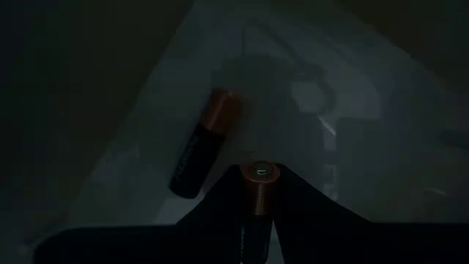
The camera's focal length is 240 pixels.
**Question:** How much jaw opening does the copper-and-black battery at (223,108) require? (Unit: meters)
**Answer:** approximately 0.014 m

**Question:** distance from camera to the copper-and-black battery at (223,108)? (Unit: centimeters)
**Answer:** approximately 9.9 cm

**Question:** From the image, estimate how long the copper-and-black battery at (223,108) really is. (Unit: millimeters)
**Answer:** approximately 51 mm

